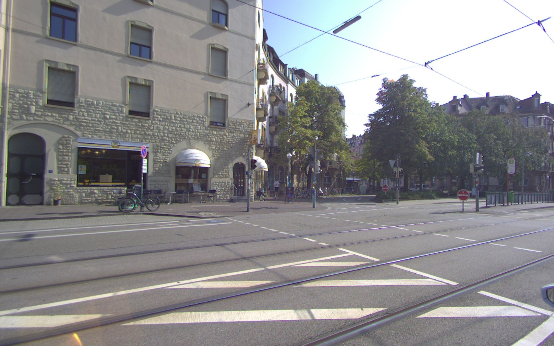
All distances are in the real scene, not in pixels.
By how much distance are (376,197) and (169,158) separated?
64.5 ft

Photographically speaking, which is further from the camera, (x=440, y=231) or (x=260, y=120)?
(x=260, y=120)

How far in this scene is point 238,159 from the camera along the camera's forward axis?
20.9 meters

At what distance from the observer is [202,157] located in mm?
18423

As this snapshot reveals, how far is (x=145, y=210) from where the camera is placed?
45.1ft

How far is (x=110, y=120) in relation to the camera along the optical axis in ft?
54.0

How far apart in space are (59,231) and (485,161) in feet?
167

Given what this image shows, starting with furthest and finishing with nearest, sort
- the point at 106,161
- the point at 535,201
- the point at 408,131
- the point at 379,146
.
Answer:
the point at 379,146, the point at 408,131, the point at 535,201, the point at 106,161

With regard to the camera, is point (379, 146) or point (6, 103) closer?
point (6, 103)

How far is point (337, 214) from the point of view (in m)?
13.8

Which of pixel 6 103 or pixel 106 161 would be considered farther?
pixel 106 161

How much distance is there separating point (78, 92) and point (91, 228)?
9.97m

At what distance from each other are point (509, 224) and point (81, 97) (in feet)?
68.5

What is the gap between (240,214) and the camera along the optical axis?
13717 millimetres

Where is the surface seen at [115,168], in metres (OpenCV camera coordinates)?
(-12.22, -0.50, 21.27)

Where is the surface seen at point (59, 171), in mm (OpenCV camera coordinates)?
(-11683, -164, 15146)

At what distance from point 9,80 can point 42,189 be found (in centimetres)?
541

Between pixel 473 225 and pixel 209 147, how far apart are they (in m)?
15.6

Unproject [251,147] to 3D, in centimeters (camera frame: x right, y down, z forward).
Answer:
(-209, -203, 2143)

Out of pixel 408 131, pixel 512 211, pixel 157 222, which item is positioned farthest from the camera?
pixel 408 131

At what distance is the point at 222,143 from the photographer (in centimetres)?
2020

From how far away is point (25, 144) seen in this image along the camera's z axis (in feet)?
47.8

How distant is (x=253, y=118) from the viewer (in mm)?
24915
